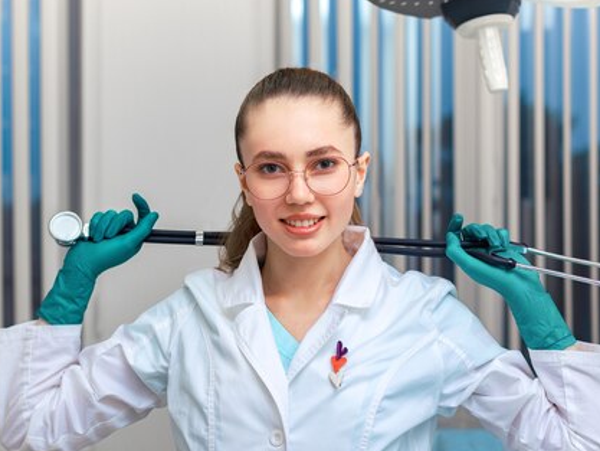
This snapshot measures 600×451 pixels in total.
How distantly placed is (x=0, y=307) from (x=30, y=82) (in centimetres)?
60

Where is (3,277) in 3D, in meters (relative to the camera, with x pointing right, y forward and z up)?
(-0.81, 2.41, -0.14)

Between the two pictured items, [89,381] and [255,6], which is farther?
[255,6]

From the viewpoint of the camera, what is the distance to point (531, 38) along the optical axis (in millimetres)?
2462

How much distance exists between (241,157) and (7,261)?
4.54 feet

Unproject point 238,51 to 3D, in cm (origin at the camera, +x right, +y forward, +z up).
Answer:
(-16, 227, 44)

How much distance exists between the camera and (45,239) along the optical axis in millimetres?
2333

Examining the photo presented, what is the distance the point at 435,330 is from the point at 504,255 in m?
0.14

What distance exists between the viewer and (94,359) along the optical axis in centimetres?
125

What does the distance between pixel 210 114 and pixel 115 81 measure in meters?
0.25

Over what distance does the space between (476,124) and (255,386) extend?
1.46m

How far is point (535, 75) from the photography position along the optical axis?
2426mm

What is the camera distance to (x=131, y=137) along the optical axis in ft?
7.37

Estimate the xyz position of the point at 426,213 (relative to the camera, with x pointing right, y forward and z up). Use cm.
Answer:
(34, 240, 3)

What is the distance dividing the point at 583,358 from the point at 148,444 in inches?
55.8

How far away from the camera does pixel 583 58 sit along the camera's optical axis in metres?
2.50

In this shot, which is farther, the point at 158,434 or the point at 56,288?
the point at 158,434

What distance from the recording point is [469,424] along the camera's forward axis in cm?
247

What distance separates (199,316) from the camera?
126cm

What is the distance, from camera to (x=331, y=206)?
118 centimetres

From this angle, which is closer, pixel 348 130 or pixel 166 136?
pixel 348 130
